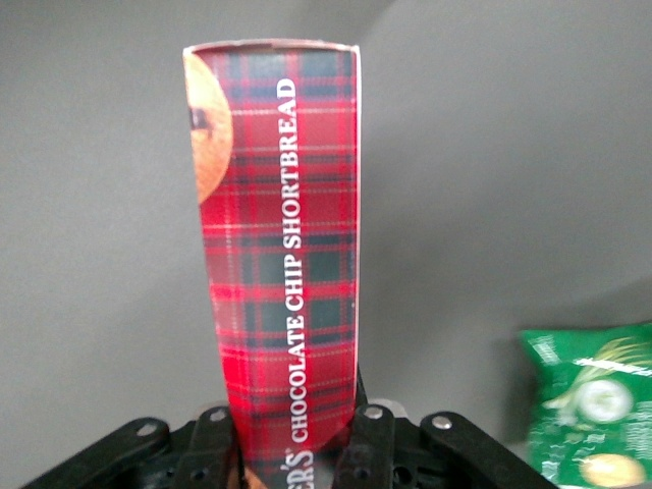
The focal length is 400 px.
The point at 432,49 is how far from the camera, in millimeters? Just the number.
318

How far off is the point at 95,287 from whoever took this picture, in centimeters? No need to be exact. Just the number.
33

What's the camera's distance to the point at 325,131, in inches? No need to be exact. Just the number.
4

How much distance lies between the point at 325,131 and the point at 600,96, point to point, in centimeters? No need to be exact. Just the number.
35

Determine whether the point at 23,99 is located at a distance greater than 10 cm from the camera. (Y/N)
Y

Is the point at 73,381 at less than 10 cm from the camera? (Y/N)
N

